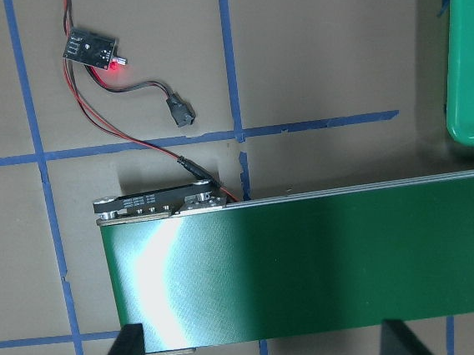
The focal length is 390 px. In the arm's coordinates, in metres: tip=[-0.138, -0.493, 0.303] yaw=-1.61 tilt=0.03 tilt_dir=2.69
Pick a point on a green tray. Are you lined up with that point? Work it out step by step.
Green tray: at (471, 68)
Going straight down, the gripper lands at: (245, 215)
Gap right in the image ≈ 0.258 m
Gap up in the image ≈ 0.150 m
Image right, in the arm's axes = (cos(yaw), sin(yaw)) = (cos(-1.61), sin(-1.61)) = (-0.039, -0.999)
Image up, in the arm's axes = (-sin(yaw), cos(yaw)) = (0.999, -0.039)
Move = gap right × image right + gap up × image up = 0.258 × (-0.039, -0.999) + 0.150 × (0.999, -0.039) = (0.140, -0.264) m
Goal = tip + move = (-0.138, -0.493) + (0.140, -0.264) = (0.002, -0.757) m
Length of the move = √(0.140² + (-0.264)²) = 0.299 m
Lined up (within 0.02 m)? 0.299 ≥ 0.02, so no
